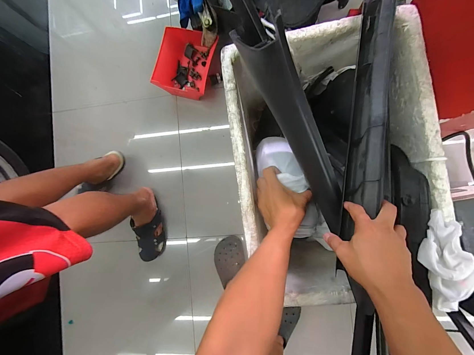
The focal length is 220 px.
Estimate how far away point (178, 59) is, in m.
0.834
